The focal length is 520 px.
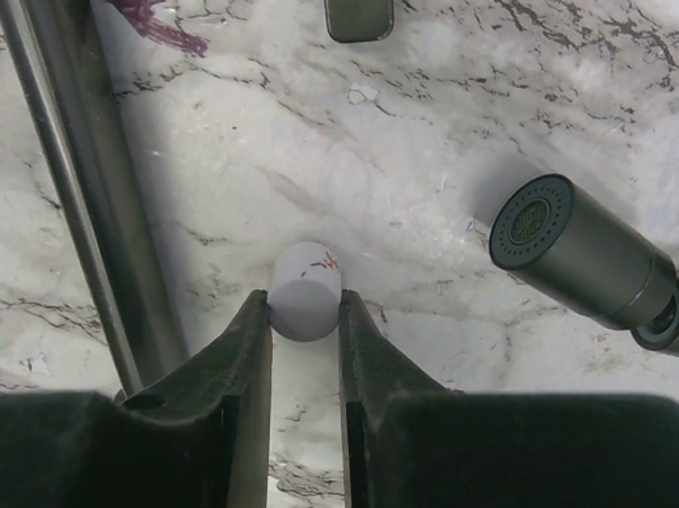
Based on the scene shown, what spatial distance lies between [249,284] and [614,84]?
117 millimetres

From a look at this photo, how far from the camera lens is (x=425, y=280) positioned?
0.521 ft

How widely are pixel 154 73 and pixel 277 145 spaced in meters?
0.04

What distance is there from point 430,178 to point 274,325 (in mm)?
62

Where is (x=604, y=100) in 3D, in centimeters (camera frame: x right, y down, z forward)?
(7.1, -4.1, 13.5)

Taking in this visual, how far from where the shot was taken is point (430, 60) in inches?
5.15

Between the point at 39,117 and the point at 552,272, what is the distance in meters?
0.12

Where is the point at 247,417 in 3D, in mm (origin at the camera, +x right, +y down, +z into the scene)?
(-14, 25, 78)

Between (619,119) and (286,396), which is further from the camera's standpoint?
(286,396)

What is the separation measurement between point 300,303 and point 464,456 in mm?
100

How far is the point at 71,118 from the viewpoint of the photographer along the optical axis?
0.370 feet

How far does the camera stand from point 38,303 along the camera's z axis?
0.16 meters

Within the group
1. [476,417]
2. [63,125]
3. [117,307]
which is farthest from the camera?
[117,307]

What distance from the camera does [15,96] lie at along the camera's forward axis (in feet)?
0.44

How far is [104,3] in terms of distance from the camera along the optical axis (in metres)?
0.12

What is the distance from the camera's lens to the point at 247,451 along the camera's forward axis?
78 mm

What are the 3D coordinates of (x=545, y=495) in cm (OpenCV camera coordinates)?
(1.2, 1.4, 3.0)

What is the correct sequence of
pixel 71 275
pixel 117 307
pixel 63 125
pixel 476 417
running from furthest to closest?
1. pixel 71 275
2. pixel 117 307
3. pixel 63 125
4. pixel 476 417

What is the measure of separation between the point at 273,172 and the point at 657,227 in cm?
11.4

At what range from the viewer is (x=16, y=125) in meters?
0.14

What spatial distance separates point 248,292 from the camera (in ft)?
0.53

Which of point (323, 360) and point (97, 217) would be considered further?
point (323, 360)
